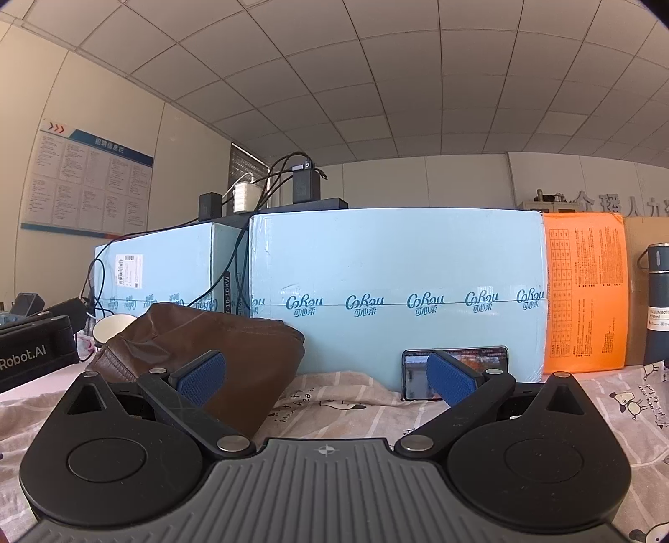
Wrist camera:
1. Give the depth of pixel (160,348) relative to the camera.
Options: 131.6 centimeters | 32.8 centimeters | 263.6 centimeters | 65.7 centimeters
32.8 centimeters
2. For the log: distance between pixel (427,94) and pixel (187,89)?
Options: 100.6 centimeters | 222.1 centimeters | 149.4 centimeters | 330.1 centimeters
222.1 centimeters
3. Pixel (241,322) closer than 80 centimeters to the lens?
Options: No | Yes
Yes
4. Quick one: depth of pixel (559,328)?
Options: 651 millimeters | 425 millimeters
425 millimeters
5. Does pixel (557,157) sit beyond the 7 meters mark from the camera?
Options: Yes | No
No
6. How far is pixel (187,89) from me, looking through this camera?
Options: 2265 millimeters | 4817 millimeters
2265 millimeters
